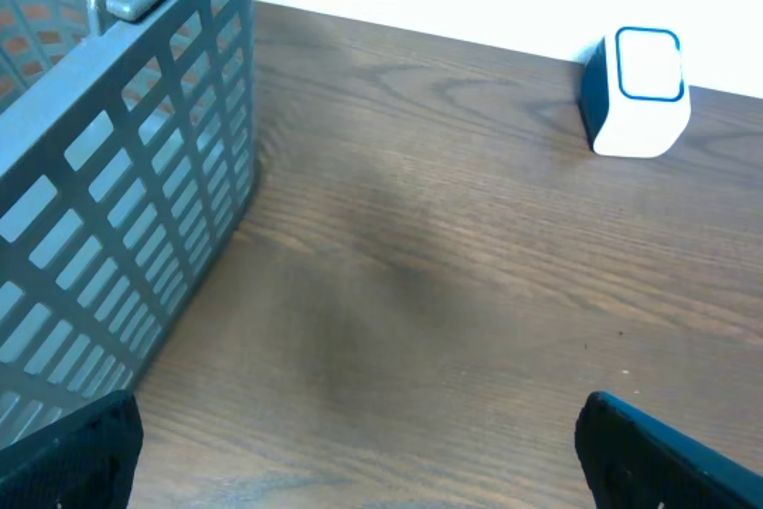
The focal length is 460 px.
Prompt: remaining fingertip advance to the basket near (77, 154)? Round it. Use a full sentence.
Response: To be level with the basket near (77, 154), the gripper must still advance 4 inches.

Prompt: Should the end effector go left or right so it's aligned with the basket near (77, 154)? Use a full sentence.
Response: With the gripper as reference, the basket near (77, 154) sits to the left.

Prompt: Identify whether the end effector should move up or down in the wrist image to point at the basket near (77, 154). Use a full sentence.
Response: For the jaws to point directly at the basket near (77, 154), the camera frame direction is up.

